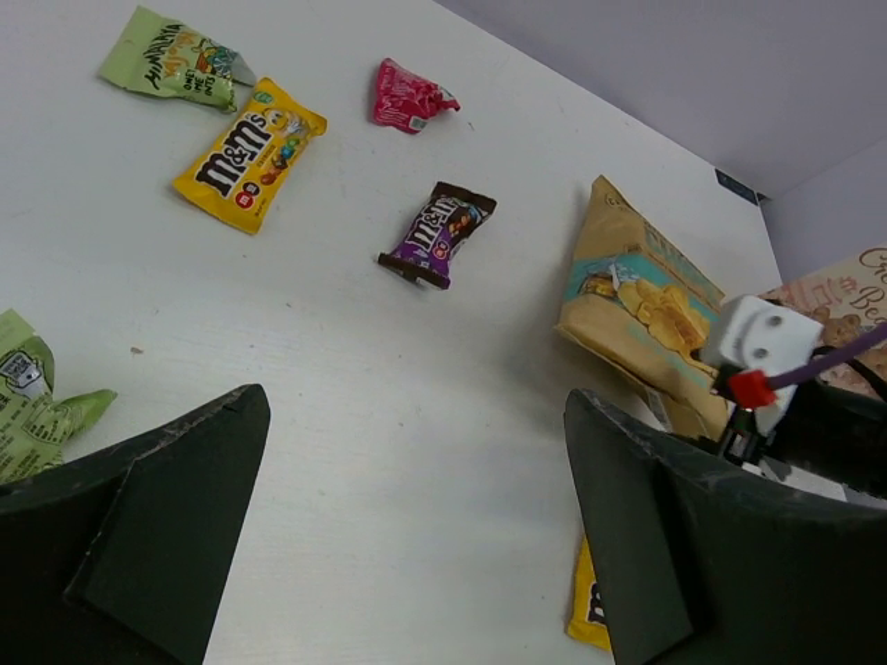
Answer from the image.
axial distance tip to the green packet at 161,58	13.1in
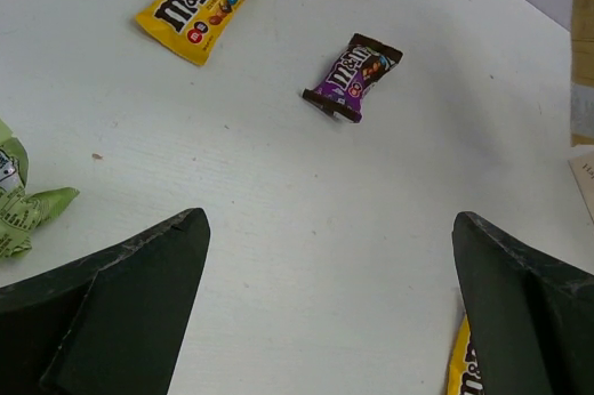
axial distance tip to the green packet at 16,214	2.5in
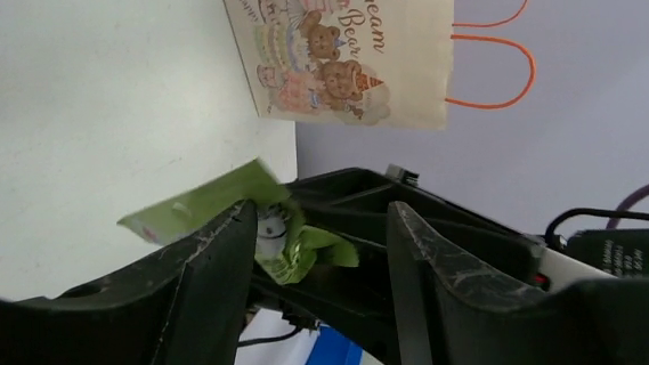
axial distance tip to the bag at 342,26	14.5in
